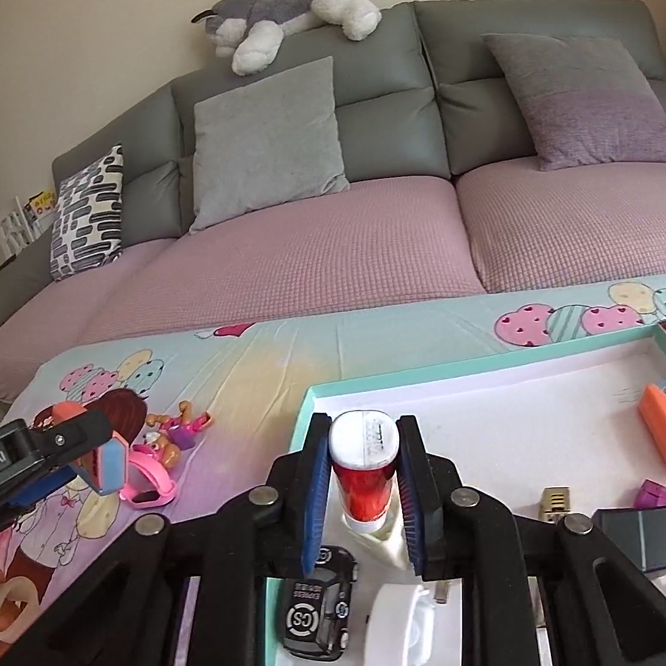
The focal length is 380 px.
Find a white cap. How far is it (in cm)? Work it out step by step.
Position in the image: (363, 439)
Edges: (329, 440), (398, 440)
Apparent size = 398 - 329 = 69 px
Real size: about 1.9 cm
Distance = focal length * real size / apparent size = 380 * 1.9 / 69 = 10.5 cm
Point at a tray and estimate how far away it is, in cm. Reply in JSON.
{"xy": [523, 423], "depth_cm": 23.9}
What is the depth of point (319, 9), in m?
0.760
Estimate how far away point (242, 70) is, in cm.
80.4
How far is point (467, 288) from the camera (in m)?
0.448
